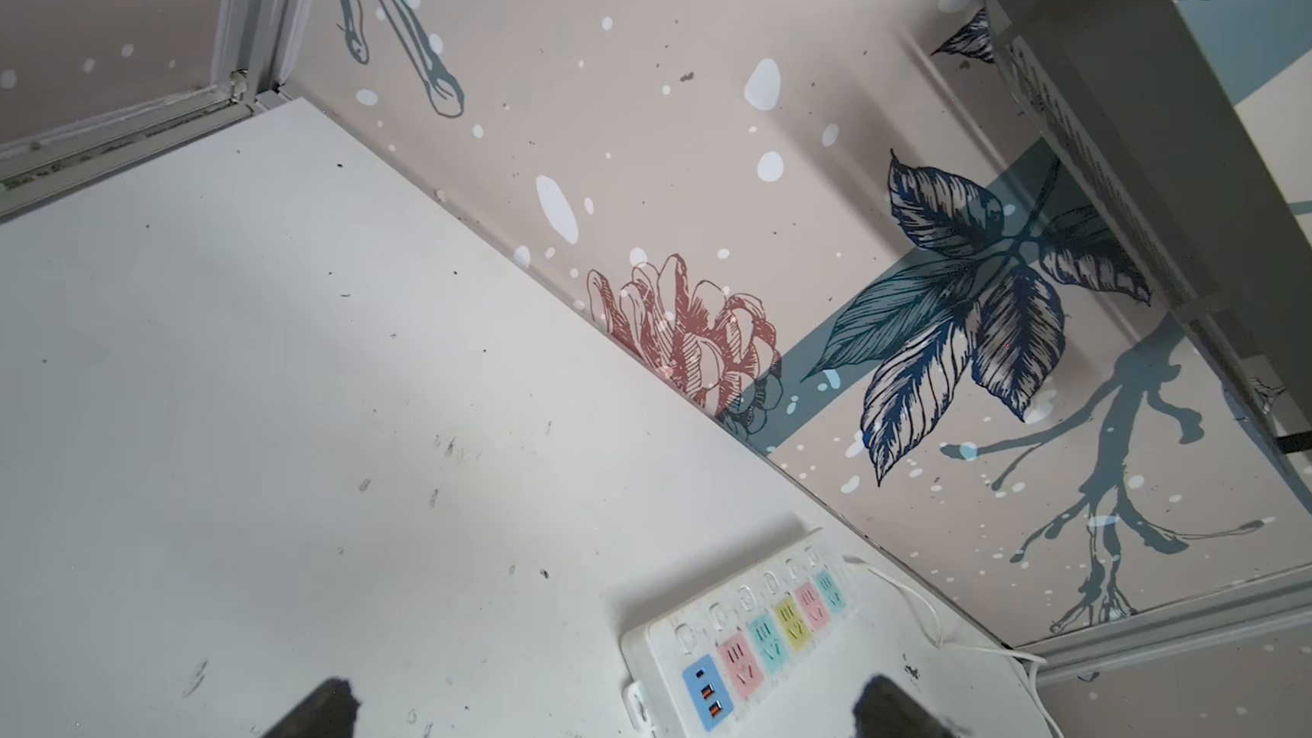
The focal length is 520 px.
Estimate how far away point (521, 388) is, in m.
0.412
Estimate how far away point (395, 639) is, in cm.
26.0
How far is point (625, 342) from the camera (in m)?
0.581
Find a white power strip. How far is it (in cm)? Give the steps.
Pixel: (709, 655)
Endpoints: (697, 596), (778, 684)
Span in pixels = √((778 - 697)² + (684 - 596)²) = 120 px
Real span ≈ 8.5 cm
Distance = focal length · real span / span in pixels = 520 · 8.5 / 120 = 36.8 cm
